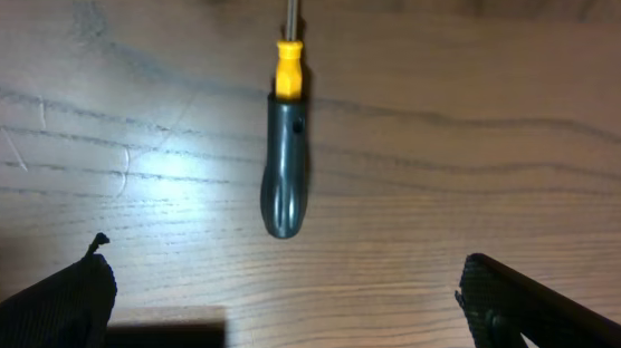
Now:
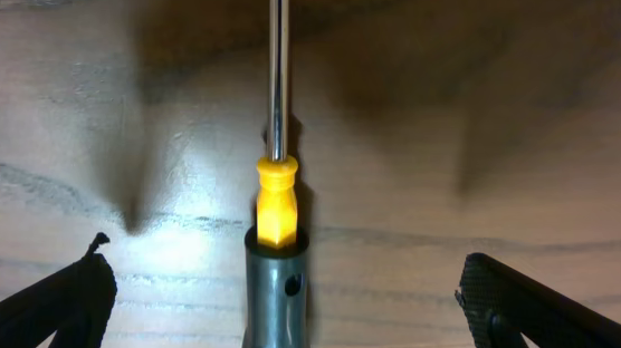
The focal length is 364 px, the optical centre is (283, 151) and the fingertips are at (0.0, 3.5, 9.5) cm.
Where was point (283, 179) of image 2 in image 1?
[293, 51]
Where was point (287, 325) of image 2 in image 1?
[293, 155]
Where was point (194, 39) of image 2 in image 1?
out of view
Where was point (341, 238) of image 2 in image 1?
[330, 107]
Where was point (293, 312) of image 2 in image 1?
[297, 146]
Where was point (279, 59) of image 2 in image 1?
out of view
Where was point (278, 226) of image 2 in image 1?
[289, 83]
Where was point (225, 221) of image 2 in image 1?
[253, 90]
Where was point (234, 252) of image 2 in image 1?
[257, 114]
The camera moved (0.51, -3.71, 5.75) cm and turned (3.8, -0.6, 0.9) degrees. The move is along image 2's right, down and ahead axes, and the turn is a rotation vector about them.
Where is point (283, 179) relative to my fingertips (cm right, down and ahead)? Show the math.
Same point in image 1: (293, 51)
Lens distortion: small
With the camera's turn undone = (293, 51) rotated by (-3.8, 0.6, -0.9) degrees = (295, 76)
Parallax in y = 76 − 179 = -103 px
Pixels from centre = 76 − 151 = -75 px
Depth = (focal length × move down − pixels from centre × move ahead) / parallax = (364 × (-3.71) − (-75) × 5.75) / (-103) = (-1350.44 − (-431.25)) / (-103) = -919.19 / (-103) = 8.9 cm
Right of the camera = (x − centre x) × depth / focal length = (283 − 283) × 8.9 / 364 = 0.0 cm
Down from the camera = (y − centre y) × depth / focal length = (179 − 151) × 8.9 / 364 = 0.7 cm
From the fingertips = (right, down, depth) − fingertips = (0.0, 0.7, 8.9) − (0.0, 3.5, 9.5) = (0.0, -2.8, -0.6) cm
Would closing now pinch that exact spot? no
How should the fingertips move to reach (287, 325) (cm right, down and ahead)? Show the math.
Same point in image 1: (293, 155)
Lens distortion: small
With the camera's turn undone = (293, 155) rotated by (-3.8, 0.6, -0.9) degrees = (297, 179)
Parallax in y = 179 − 325 = -146 px
Pixels from centre = 179 − 151 = 28 px
Depth = (focal length × move down − pixels from centre × move ahead) / parallax = (364 × (-3.71) − 28 × 5.75) / (-146) = (-1350.44 − 161) / (-146) = -1511.44 / (-146) = 10.4 cm
Right of the camera = (x − centre x) × depth / focal length = (287 − 283) × 10.4 / 364 = 0.1 cm
Down from the camera = (y − centre y) × depth / focal length = (325 − 151) × 10.4 / 364 = 5.0 cm
From the fingertips = (right, down, depth) − fingertips = (0.1, 5.0, 10.4) − (0.0, 3.5, 9.5) = (0.1, 1.5, 0.9) cm
Would closing now pinch that exact spot? maybe
